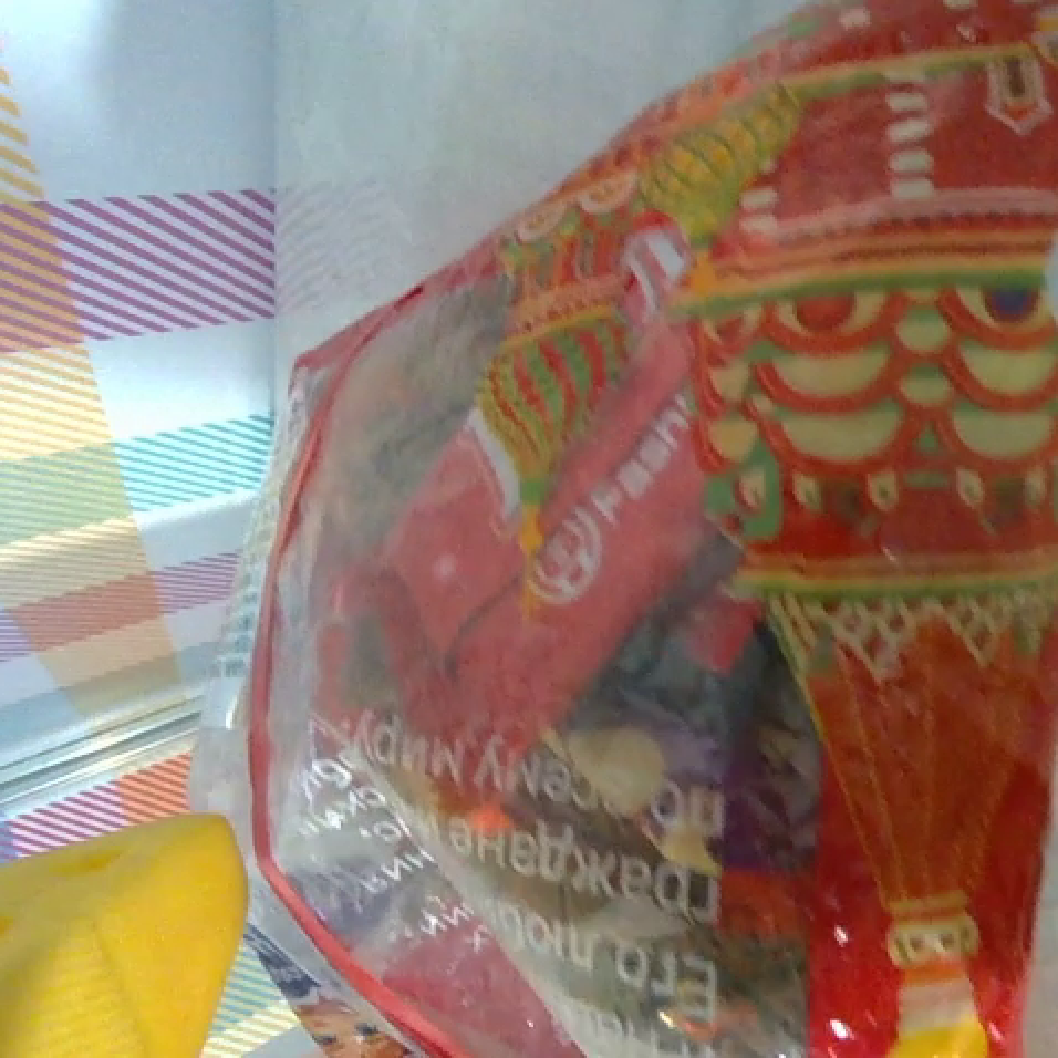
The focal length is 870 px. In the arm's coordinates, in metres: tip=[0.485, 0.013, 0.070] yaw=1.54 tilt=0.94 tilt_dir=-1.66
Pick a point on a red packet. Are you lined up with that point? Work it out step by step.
Red packet: pixel (846, 550)
Going straight down, the gripper lands at: (672, 857)
Offset right in the image ≈ 0.012 m
Offset up in the image ≈ 0.037 m
Image right, in the arm's axes = (cos(yaw), sin(yaw)) = (cos(1.54), sin(1.54)) = (0.031, 1.000)
Image up, in the arm's axes = (-sin(yaw), cos(yaw)) = (-1.000, 0.031)
Move = offset right × image right + offset up × image up = 0.012 × (0.031, 1.000) + 0.037 × (-1.000, 0.031) = (-0.037, 0.013) m
Target = tip + move = (0.485, 0.013) + (-0.037, 0.013) = (0.448, 0.026) m
Length of the move = √((-0.037)² + 0.013²) = 0.039 m
Lined up (within 0.02 m)? 0.039 ≥ 0.02, so no
